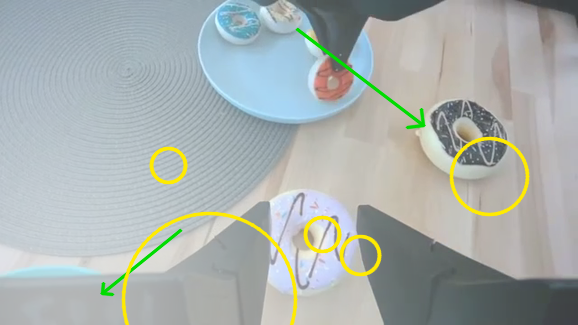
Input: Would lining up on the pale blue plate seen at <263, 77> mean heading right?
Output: no
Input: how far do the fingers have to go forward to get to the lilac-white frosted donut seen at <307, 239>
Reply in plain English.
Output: 107 mm more.
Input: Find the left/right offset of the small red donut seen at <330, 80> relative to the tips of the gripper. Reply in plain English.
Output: 27 mm right or so.
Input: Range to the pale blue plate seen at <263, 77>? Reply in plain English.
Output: Maybe 319 mm.
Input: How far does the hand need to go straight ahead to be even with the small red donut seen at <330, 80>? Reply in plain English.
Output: 205 mm forward.
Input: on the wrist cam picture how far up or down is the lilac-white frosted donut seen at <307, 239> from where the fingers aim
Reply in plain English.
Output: Nudge it 82 mm down.
